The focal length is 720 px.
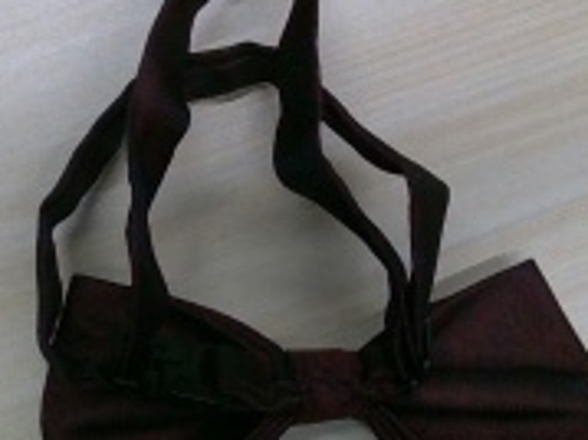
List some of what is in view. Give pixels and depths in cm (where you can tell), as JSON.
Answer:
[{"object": "looped strap", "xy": [238, 83], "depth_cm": 17.4}, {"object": "dark maroon bow tie", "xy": [320, 405]}]

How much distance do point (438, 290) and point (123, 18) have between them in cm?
10.3

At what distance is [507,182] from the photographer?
0.598 ft

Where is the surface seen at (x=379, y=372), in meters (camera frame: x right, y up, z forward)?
(0.018, -0.033, 0.159)

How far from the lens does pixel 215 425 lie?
150mm

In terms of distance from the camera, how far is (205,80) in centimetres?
17.0

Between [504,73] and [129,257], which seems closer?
[129,257]

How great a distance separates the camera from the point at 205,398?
0.476 feet

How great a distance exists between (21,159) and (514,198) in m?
0.121

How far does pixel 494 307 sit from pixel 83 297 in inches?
3.69

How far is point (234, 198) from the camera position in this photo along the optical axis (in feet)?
0.569

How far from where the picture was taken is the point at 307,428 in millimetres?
170

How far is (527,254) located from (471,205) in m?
0.018

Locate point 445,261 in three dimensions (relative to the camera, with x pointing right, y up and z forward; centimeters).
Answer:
(3.6, -1.0, 17.8)

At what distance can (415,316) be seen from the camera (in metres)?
0.156

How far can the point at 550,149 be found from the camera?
0.606 ft

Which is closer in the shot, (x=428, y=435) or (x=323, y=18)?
(x=428, y=435)
